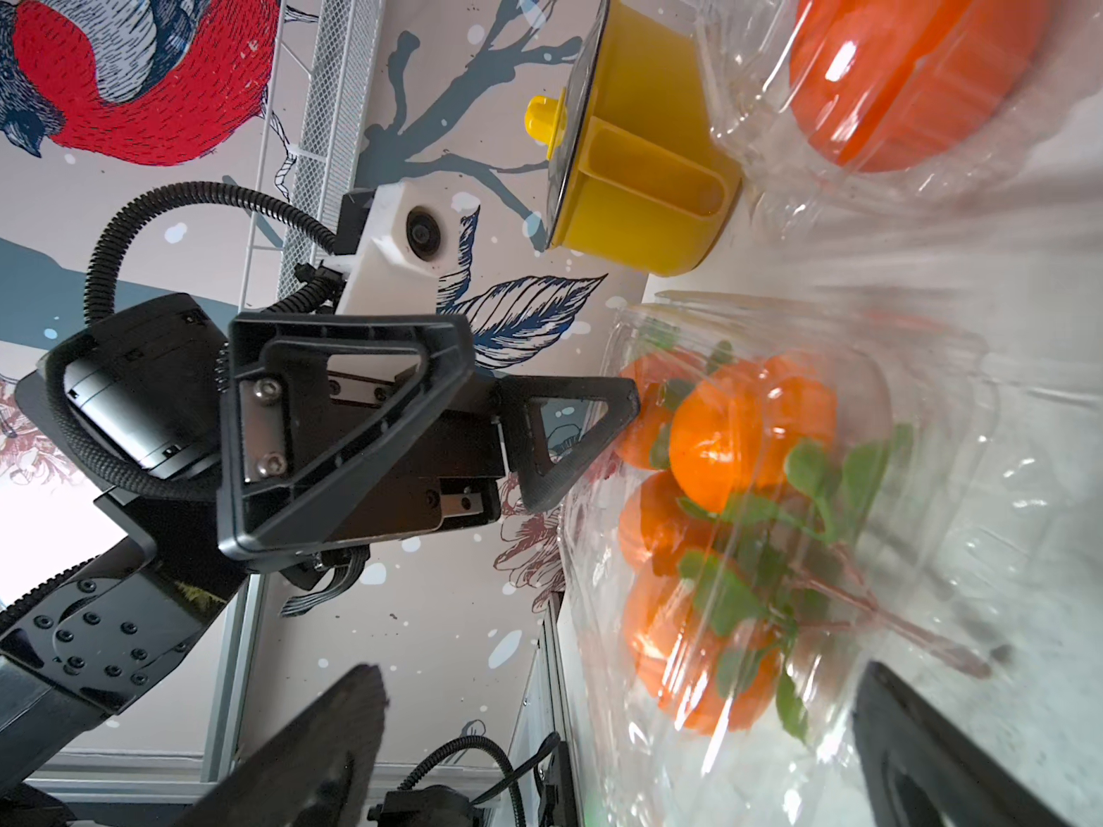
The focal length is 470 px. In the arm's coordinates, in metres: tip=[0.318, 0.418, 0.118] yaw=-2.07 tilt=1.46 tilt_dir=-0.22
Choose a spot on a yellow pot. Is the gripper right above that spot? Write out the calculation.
Yellow pot: at (642, 177)
Where the gripper would land: (1001, 746)
Offset right in the picture ≈ 0.005 m (measured parallel to the ground, though from here the point appears left of the landing spot)
Offset up in the picture ≈ 0.268 m
Picture right, in the arm's axes = (cos(yaw), sin(yaw)) = (cos(-2.07), sin(-2.07)) = (-0.479, -0.878)
Picture up, in the arm's axes = (-sin(yaw), cos(yaw)) = (0.878, -0.479)
Move = offset right × picture right + offset up × picture up = 0.005 × (-0.479, -0.878) + 0.268 × (0.878, -0.479) = (0.233, -0.133) m
Goal = tip + move = (0.318, 0.418) + (0.233, -0.133) = (0.551, 0.285) m
Length of the move = √(0.233² + (-0.133)²) = 0.268 m
Lined up (within 0.02 m)? 0.268 ≥ 0.02, so no
